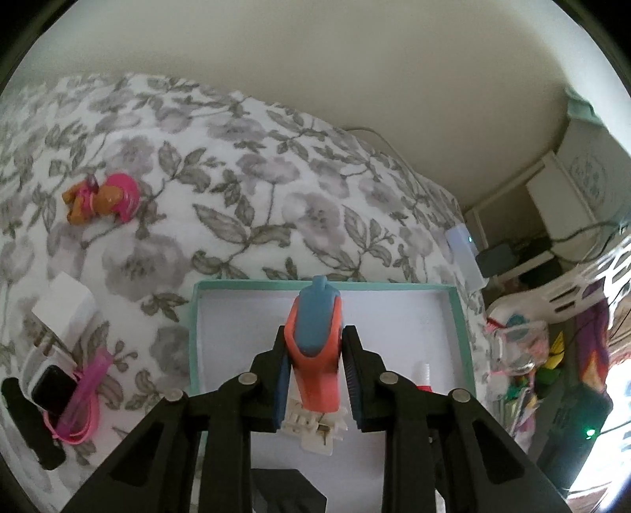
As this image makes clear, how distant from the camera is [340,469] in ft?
0.508

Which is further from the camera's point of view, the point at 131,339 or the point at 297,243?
the point at 297,243

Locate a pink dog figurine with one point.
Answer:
(105,197)

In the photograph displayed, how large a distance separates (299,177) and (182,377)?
228 mm

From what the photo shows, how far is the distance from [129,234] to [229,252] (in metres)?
0.091

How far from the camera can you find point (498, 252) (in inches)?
11.87

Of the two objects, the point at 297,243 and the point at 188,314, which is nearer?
the point at 188,314

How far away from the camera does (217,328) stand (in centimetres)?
16.2

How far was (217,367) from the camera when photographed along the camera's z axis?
0.152 m

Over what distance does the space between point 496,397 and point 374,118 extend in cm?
54.2

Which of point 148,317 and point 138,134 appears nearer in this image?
point 148,317

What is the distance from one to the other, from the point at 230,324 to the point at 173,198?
0.123 metres

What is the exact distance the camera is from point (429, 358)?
246 mm

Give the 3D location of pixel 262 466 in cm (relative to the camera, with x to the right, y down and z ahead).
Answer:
(-3.8, 14.5, 13.4)

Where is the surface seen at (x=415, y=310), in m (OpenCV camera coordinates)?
(0.117, 0.045, 0.261)

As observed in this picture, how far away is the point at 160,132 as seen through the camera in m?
0.200

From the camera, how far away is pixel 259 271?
19.8 cm

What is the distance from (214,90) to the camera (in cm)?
26.3

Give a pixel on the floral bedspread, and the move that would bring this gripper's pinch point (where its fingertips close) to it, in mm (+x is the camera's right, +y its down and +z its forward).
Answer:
(236, 177), offset (-78, -128, 91)
